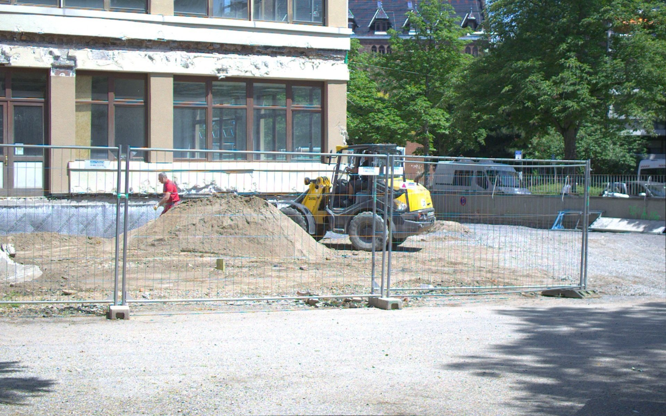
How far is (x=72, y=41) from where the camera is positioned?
33078mm

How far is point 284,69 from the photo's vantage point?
3613 cm

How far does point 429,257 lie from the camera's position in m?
25.4

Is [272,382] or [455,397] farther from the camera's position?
[272,382]

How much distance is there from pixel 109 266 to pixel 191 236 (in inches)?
130

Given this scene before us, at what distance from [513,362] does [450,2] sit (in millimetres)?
46655

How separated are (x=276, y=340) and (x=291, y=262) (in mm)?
10611

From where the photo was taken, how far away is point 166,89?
34386mm

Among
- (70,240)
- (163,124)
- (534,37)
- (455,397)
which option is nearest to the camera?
(455,397)

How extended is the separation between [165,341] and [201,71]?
23.3 m

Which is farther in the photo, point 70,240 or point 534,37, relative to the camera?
point 534,37

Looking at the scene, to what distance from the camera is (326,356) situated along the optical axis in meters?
11.2

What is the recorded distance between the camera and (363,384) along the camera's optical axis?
9523mm

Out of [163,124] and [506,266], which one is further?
[163,124]

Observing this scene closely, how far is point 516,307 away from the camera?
1593cm

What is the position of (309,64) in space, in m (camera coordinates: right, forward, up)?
(-0.65, 36.54, 4.26)

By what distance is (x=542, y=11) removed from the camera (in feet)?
157

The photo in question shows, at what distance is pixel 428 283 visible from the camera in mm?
18764

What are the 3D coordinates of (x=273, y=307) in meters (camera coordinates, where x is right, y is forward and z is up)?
(-0.75, 15.43, -1.34)

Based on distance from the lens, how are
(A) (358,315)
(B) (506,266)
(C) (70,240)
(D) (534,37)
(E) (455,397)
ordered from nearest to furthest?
1. (E) (455,397)
2. (A) (358,315)
3. (B) (506,266)
4. (C) (70,240)
5. (D) (534,37)

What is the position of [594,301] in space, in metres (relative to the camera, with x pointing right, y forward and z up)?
(3.77, 17.00, -1.39)

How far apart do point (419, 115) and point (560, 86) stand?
13.4 m

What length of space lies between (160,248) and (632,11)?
87.3 feet
